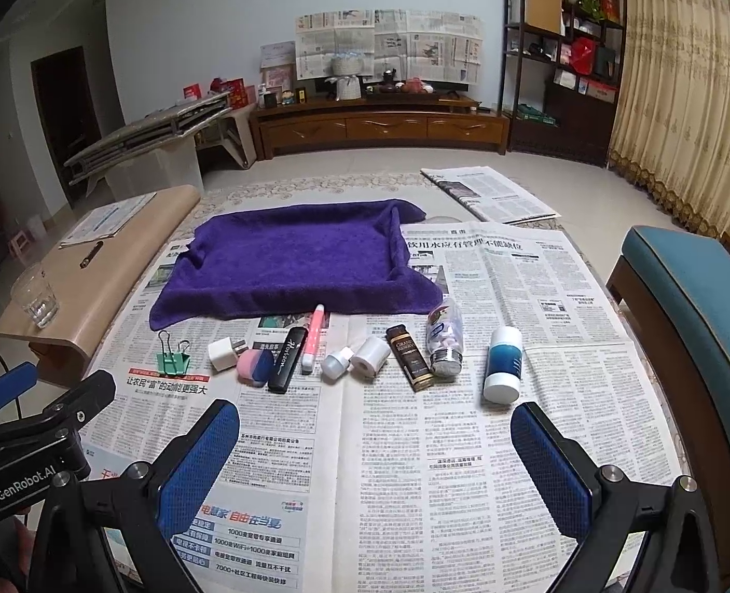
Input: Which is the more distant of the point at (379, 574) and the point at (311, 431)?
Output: The point at (311, 431), by depth.
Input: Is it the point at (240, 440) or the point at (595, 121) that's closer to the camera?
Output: The point at (240, 440), I think.
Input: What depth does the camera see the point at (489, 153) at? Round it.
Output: 207 cm from the camera.
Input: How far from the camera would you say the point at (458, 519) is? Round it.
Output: Roughly 21 cm.
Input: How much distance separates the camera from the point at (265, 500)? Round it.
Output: About 23 cm from the camera.
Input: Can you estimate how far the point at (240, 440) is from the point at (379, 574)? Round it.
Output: I get 18 cm.
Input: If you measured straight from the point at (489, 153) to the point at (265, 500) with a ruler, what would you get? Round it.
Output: Somewhere around 244 cm.
